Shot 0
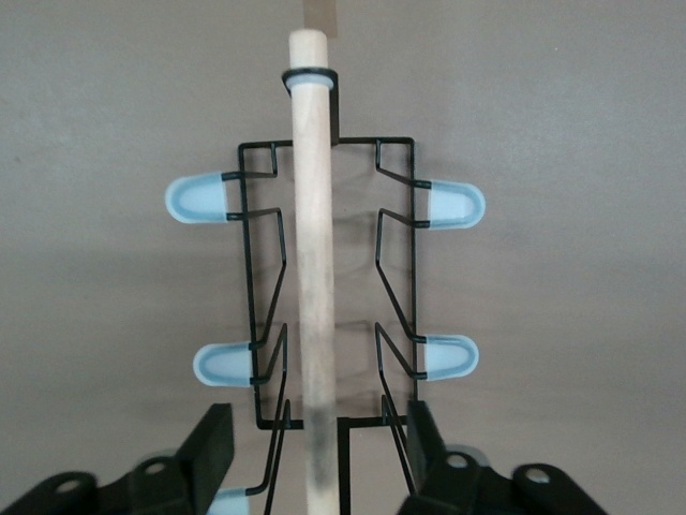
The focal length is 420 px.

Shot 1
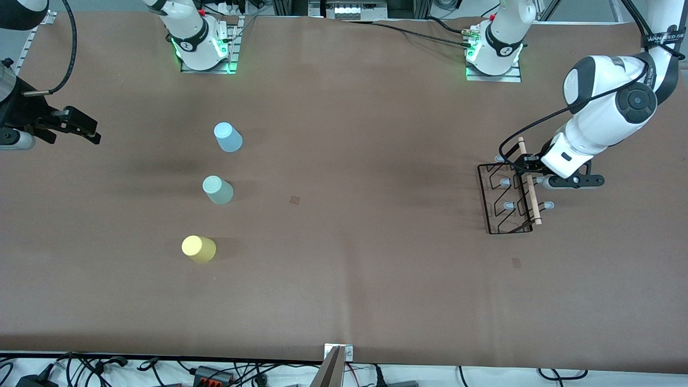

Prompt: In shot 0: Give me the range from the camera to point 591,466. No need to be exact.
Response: approximately 354mm

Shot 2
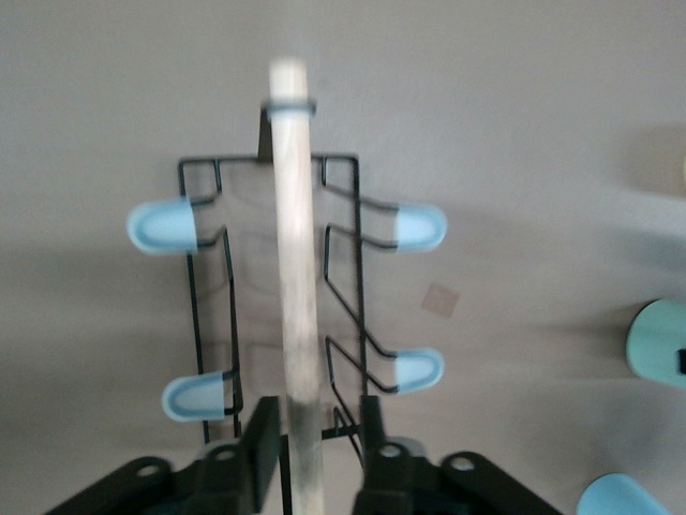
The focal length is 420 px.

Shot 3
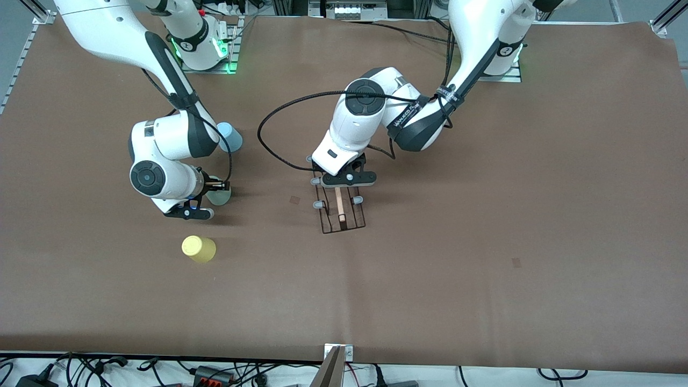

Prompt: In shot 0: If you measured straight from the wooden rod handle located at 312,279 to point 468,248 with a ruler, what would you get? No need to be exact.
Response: approximately 204mm

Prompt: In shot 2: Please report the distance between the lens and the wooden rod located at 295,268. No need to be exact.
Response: approximately 146mm

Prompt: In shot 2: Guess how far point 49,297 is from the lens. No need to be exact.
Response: approximately 296mm

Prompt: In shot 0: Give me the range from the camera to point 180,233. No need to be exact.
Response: approximately 321mm

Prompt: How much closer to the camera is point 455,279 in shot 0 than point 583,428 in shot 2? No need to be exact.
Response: 79mm

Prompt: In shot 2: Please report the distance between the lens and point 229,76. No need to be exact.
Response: approximately 299mm

